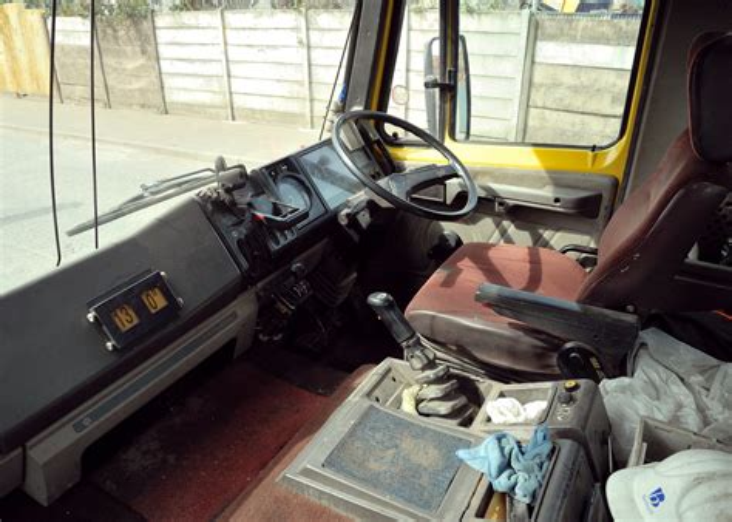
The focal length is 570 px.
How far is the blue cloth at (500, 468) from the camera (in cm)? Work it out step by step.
Opposite edges: (456, 455), (551, 455)
Actual size ≈ 18.7 cm
Size in the image = 551 − 456 = 95 px
Depth = focal length × actual size ÷ size in the image = 570 × 18.7 ÷ 95 = 112.2 cm
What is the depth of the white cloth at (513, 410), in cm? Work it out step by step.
Opposite edges: (485, 410), (545, 410)
Actual size ≈ 14.2 cm
Size in the image = 545 − 485 = 60 px
Depth = focal length × actual size ÷ size in the image = 570 × 14.2 ÷ 60 = 134.9 cm
